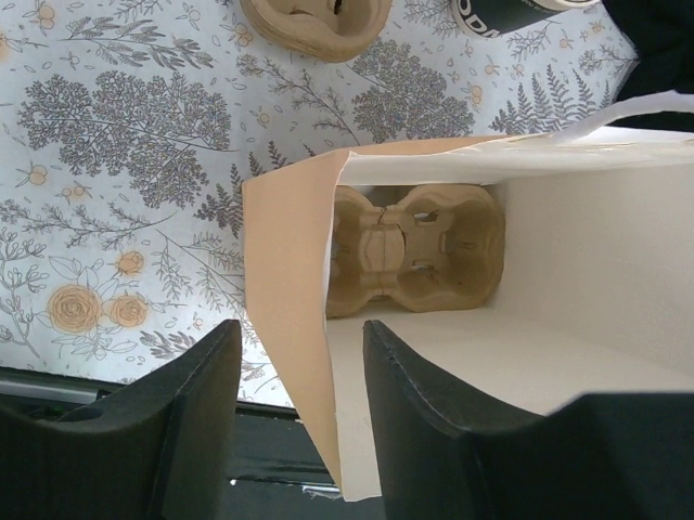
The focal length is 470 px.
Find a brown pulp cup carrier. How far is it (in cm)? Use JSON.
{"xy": [323, 27], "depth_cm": 32.7}
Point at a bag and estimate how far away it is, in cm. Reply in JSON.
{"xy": [626, 309], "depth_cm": 29.0}
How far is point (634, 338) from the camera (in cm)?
28.2
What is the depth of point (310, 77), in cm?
39.4
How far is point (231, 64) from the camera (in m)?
0.38
